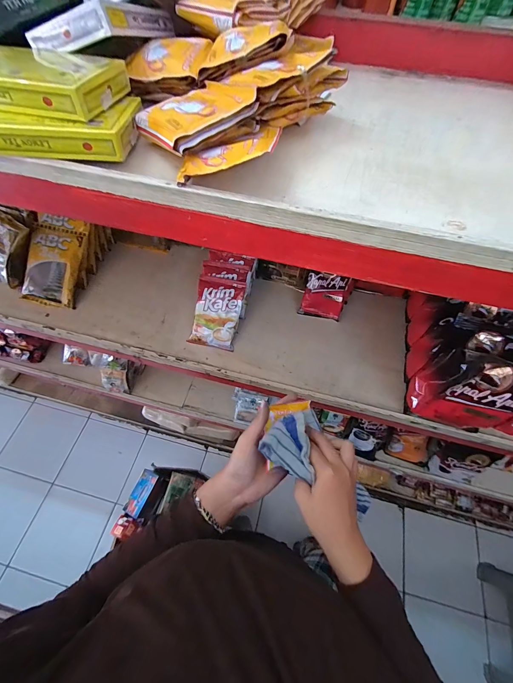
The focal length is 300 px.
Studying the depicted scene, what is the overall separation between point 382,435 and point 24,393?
1711 mm

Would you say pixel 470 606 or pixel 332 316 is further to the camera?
pixel 470 606

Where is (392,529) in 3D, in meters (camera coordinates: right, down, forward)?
(0.580, 0.802, 1.267)

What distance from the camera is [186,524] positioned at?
1.192 ft

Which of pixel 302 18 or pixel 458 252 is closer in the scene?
pixel 458 252

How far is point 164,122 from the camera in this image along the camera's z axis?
0.273 metres

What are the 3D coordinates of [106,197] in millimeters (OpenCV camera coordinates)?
(-149, -143, 295)

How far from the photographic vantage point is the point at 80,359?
102.5 centimetres

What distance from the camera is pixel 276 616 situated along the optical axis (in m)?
0.239

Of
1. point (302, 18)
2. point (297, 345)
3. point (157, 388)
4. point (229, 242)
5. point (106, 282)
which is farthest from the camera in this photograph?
point (157, 388)

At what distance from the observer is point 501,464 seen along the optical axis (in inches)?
34.86

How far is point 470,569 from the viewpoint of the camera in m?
1.211

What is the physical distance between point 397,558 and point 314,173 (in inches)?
58.60

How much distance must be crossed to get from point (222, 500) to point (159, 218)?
33.4 centimetres

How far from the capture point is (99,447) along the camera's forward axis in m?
1.430

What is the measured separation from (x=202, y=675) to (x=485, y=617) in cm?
152.3

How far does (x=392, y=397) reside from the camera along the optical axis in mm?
609

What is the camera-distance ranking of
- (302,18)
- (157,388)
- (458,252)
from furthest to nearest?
(157,388) → (302,18) → (458,252)

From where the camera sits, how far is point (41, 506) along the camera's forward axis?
1297mm

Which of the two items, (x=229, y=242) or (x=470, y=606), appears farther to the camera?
(x=470, y=606)

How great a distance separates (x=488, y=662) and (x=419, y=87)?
1730 millimetres

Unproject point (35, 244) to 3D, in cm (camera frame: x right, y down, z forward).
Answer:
(-50.3, -22.0, 67.8)

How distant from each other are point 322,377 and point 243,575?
0.409 metres
